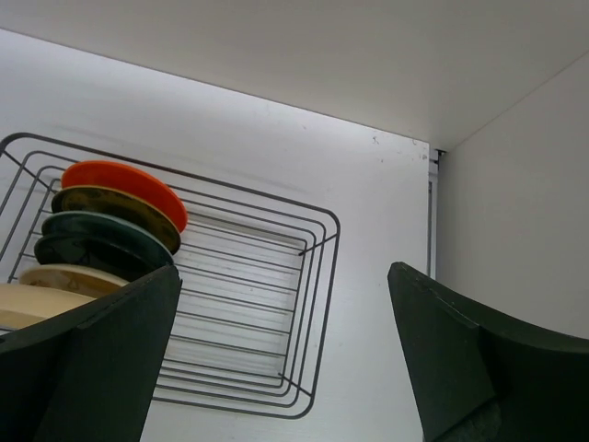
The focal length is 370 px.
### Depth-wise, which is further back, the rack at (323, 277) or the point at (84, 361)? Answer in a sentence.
Depth comparison of the rack at (323, 277) and the point at (84, 361): the farther is the rack at (323, 277).

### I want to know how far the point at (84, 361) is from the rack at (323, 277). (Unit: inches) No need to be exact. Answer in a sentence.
Taking depth into account, the point at (84, 361) and the rack at (323, 277) are 19 inches apart.

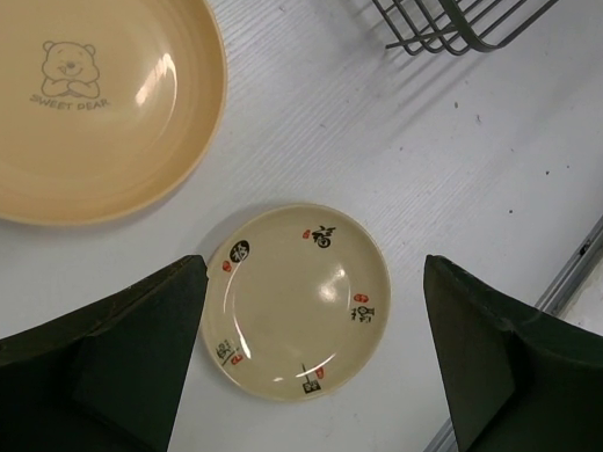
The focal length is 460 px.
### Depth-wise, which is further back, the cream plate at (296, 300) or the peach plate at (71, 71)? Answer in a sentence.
Depth comparison of the cream plate at (296, 300) and the peach plate at (71, 71): the farther is the cream plate.

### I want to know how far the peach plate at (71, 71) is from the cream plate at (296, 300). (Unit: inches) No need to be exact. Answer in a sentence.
Taking depth into account, the peach plate at (71, 71) and the cream plate at (296, 300) are 9 inches apart.

